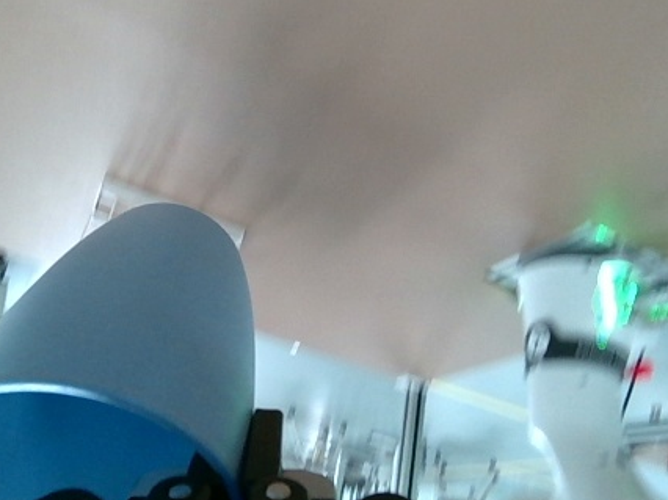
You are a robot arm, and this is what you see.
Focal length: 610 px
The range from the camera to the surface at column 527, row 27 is 52 centimeters.
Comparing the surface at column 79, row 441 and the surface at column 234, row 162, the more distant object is the surface at column 234, row 162.
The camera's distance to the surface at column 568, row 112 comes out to 61 centimeters.
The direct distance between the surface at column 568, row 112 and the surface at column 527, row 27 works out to 12 centimeters.
